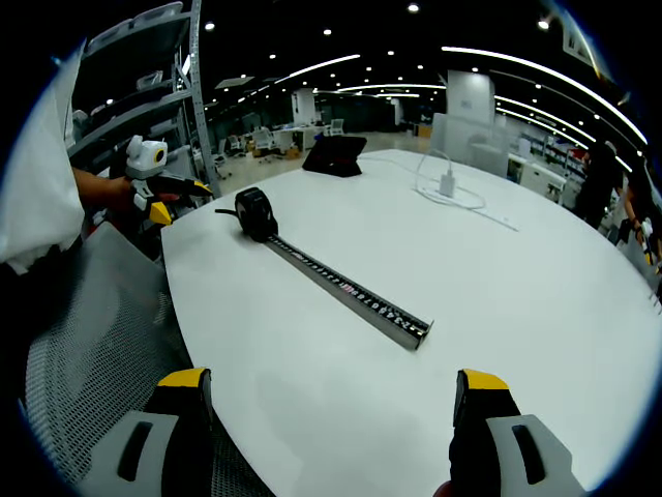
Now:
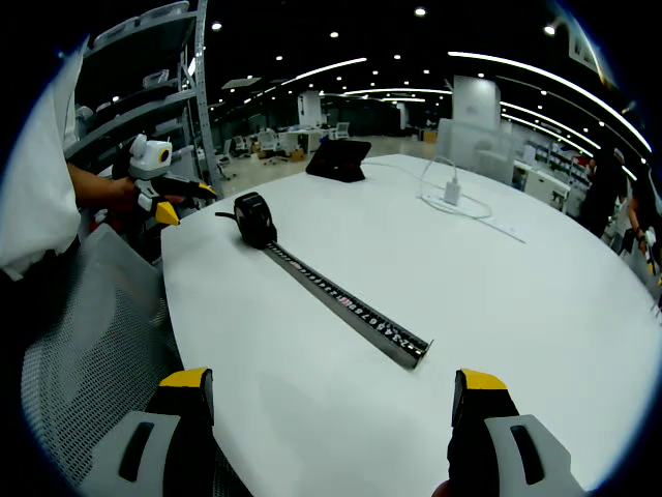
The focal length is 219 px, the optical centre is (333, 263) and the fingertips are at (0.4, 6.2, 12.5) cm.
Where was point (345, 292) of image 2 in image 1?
[347, 279]
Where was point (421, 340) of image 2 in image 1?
[422, 321]
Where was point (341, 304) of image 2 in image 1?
[344, 291]
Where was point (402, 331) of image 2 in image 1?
[404, 314]
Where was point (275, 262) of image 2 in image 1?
[277, 254]
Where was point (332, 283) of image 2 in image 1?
[334, 271]
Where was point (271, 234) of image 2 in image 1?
[272, 227]
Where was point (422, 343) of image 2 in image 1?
[423, 324]
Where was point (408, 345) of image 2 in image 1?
[409, 326]
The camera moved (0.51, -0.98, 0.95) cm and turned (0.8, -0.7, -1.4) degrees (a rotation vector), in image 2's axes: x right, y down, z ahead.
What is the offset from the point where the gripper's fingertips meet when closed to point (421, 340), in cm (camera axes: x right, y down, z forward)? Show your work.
Match in image 1: (422, 321)
Lens distortion: too large to triangulate
Estimated depth ≈ 18.7 cm
Right of the camera ≈ 8.4 cm
Down from the camera ≈ 7.2 cm
Offset = (right, down, depth) - fingertips = (8.4, 7.2, 18.7) - (0.4, 6.2, 12.5) = (8.0, 1.0, 6.2) cm
Is that point where the fingertips would close? no
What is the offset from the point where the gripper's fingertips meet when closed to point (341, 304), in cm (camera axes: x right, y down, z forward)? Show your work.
Match in image 1: (344, 291)
Lens distortion: small
Without the rotation = (344, 291) rotated by (-0.8, 0.7, 1.4) degrees = (346, 294)
Parallax in y = 294 - 304 = -10 px
Pixels from centre = 294 - 263 = 31 px
Depth = (focal length · move down - pixels from centre · move ahead) / parallax = (219 · (-0.98) - 31 · 0.95) / (-10) = (-214.62 - 29.45) / (-10) = -244.07 / (-10) = 24.4 cm
Right of the camera = (x - centre x) · depth / focal length = (341 - 333) · 24.4 / 219 = 0.9 cm
Down from the camera = (y - centre y) · depth / focal length = (304 - 263) · 24.4 / 219 = 4.6 cm
Offset = (right, down, depth) - fingertips = (0.9, 4.6, 24.4) - (0.4, 6.2, 12.5) = (0.5, -1.6, 11.9) cm
Is that point where the fingertips would close? no
